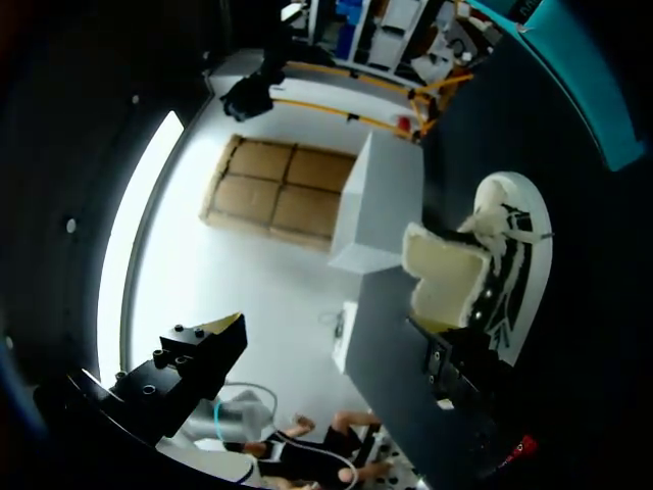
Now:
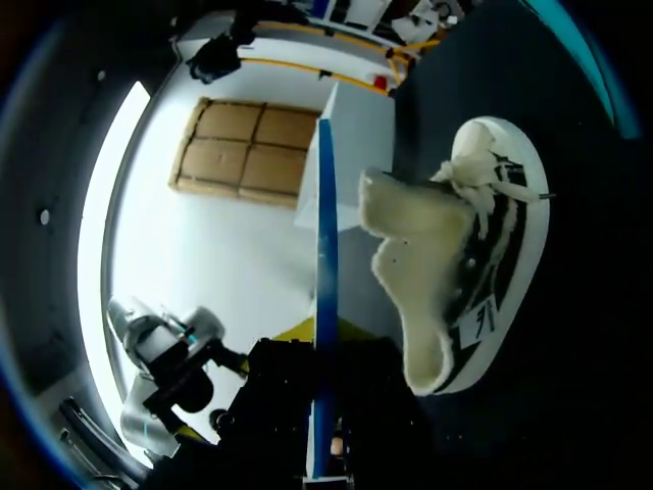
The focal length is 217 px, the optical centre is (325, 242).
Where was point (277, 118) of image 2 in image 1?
[307, 160]
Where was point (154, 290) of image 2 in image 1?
[178, 316]
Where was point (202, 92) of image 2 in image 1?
[234, 129]
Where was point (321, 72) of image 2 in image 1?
[349, 116]
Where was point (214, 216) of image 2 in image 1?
[244, 252]
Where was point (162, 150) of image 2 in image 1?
[195, 182]
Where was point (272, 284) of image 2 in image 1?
[298, 322]
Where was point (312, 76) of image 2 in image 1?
[341, 119]
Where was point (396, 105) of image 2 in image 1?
[424, 155]
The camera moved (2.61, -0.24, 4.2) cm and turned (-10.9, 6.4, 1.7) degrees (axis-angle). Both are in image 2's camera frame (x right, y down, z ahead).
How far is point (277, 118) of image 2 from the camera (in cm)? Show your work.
Same point in image 1: (307, 160)
Lens distortion: too large to triangulate
Depth by eye ≈ 143.3 cm
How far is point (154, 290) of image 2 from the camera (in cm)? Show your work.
Same point in image 1: (178, 316)
Lens distortion: too large to triangulate
Depth by eye ≈ 130.7 cm
